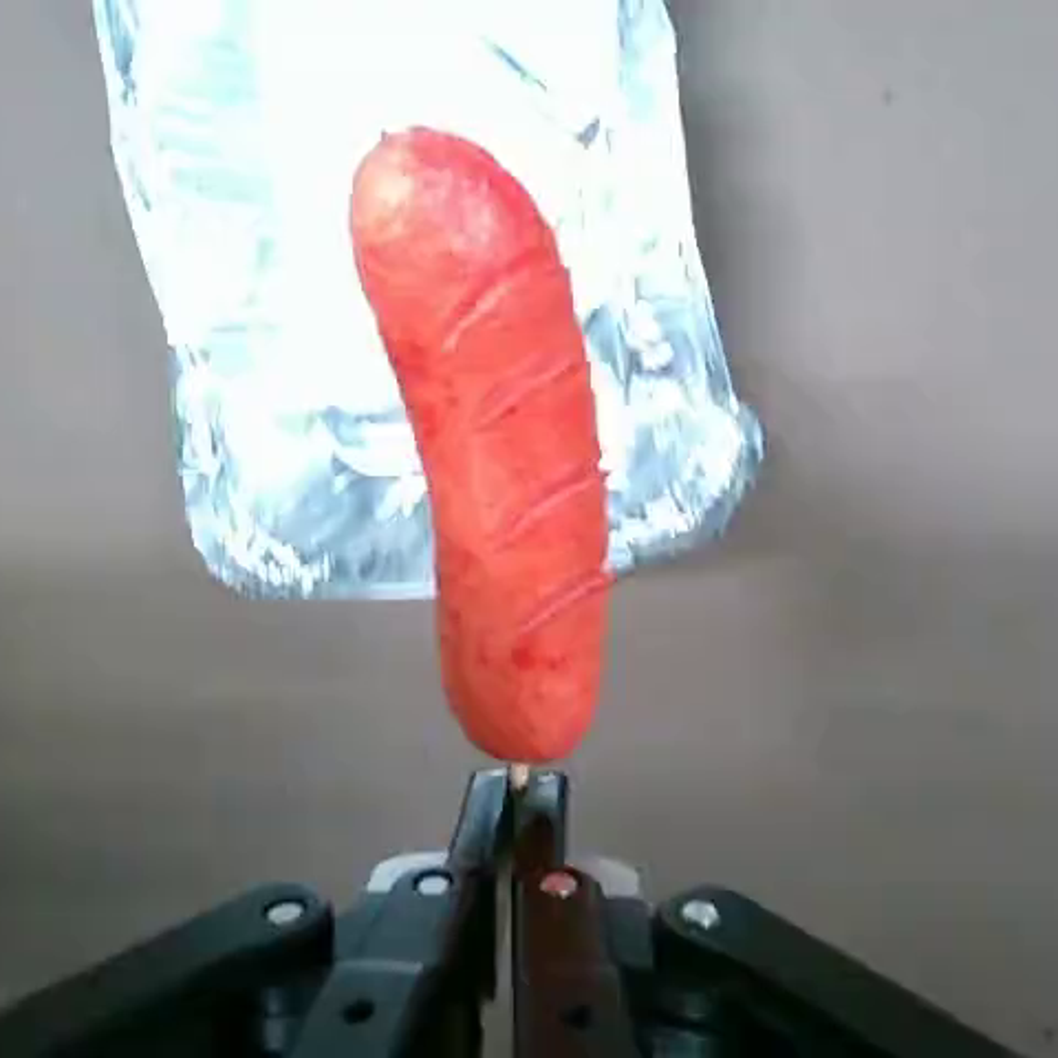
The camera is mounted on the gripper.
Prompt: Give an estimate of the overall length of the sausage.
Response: around 8.9 centimeters

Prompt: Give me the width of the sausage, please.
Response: around 2.4 centimeters

